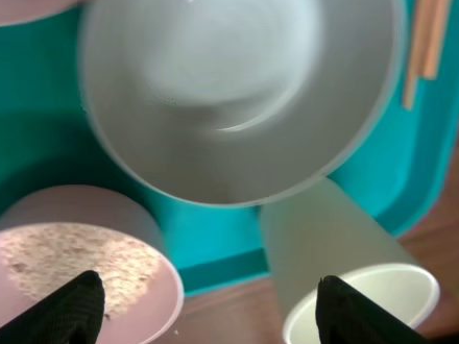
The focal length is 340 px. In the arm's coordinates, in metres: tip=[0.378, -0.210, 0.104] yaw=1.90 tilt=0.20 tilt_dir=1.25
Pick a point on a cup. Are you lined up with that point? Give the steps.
Cup: pixel (325, 240)
Going straight down, the gripper lands at: (181, 135)
Error right in the picture ≈ 0.067 m
Error up in the picture ≈ -0.041 m
Picture right, in the arm's axes = (cos(yaw), sin(yaw)) = (cos(1.90), sin(1.90)) = (-0.323, 0.946)
Picture up, in the arm's axes = (-sin(yaw), cos(yaw)) = (-0.946, -0.323)
Move = error right × picture right + error up × picture up = 0.067 × (-0.323, 0.946) + (-0.041) × (-0.946, -0.323) = (0.017, 0.077) m
Goal = tip + move = (0.378, -0.210) + (0.017, 0.077) = (0.395, -0.133) m
Distance to move = √(0.017² + 0.077²) = 0.079 m
Lined up (within 0.02 m)? 0.079 ≥ 0.02, so no
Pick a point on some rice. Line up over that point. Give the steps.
Rice: pixel (49, 251)
Going straight down, the gripper lands at: (181, 135)
Error right in the picture ≈ -0.084 m
Error up in the picture ≈ -0.079 m
Picture right, in the arm's axes = (cos(yaw), sin(yaw)) = (cos(1.90), sin(1.90)) = (-0.323, 0.946)
Picture up, in the arm's axes = (-sin(yaw), cos(yaw)) = (-0.946, -0.323)
Move = error right × picture right + error up × picture up = -0.084 × (-0.323, 0.946) + (-0.079) × (-0.946, -0.323) = (0.102, -0.054) m
Goal = tip + move = (0.378, -0.210) + (0.102, -0.054) = (0.480, -0.264) m
Distance to move = √(0.102² + (-0.054)²) = 0.115 m
Already lined up (within 0.02 m)? 0.115 ≥ 0.02, so no
